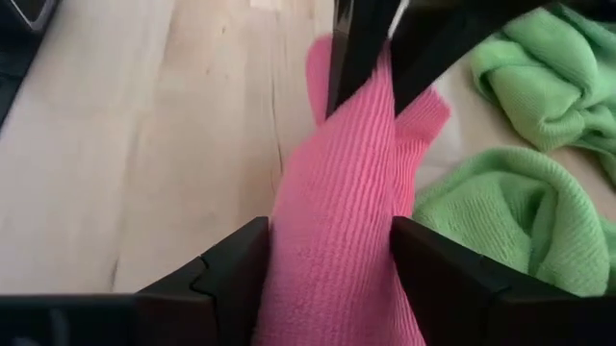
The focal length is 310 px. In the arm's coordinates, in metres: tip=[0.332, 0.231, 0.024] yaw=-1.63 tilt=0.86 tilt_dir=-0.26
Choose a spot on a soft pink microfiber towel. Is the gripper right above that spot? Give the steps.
Soft pink microfiber towel: at (334, 303)
Going straight down, the gripper lands at: (335, 227)
Offset right in the image ≈ -0.007 m
Offset up in the image ≈ -0.025 m
Image right, in the arm's axes = (cos(yaw), sin(yaw)) = (cos(-1.63), sin(-1.63)) = (-0.059, -0.998)
Image up, in the arm's axes = (-sin(yaw), cos(yaw)) = (0.998, -0.059)
Move = offset right × image right + offset up × image up = -0.007 × (-0.059, -0.998) + (-0.025) × (0.998, -0.059) = (-0.025, 0.008) m
Goal = tip + move = (0.332, 0.231) + (-0.025, 0.008) = (0.307, 0.239) m
Distance to move = √((-0.025)² + 0.008²) = 0.026 m
Lined up (within 0.02 m)? 0.026 ≥ 0.02, so no
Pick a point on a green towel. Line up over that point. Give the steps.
Green towel: at (510, 207)
Going straight down, the gripper lands at: (335, 227)
Offset right in the image ≈ 0.103 m
Offset up in the image ≈ 0.025 m
Image right, in the arm's axes = (cos(yaw), sin(yaw)) = (cos(-1.63), sin(-1.63)) = (-0.059, -0.998)
Image up, in the arm's axes = (-sin(yaw), cos(yaw)) = (0.998, -0.059)
Move = offset right × image right + offset up × image up = 0.103 × (-0.059, -0.998) + 0.025 × (0.998, -0.059) = (0.019, -0.104) m
Goal = tip + move = (0.332, 0.231) + (0.019, -0.104) = (0.351, 0.127) m
Distance to move = √(0.019² + (-0.104)²) = 0.106 m
Lined up already (within 0.02 m)? 0.106 ≥ 0.02, so no
